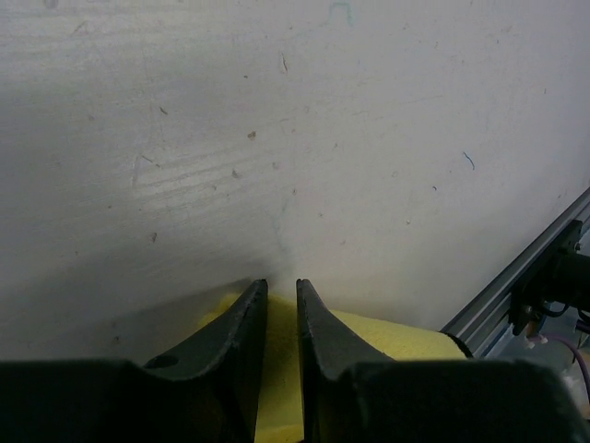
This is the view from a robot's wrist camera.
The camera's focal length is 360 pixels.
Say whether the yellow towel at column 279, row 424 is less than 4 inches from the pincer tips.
yes
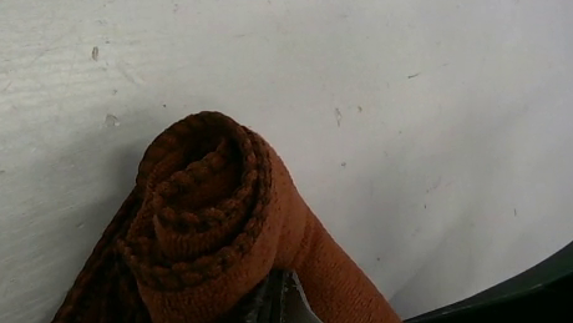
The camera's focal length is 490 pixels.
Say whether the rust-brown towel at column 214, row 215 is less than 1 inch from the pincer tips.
no
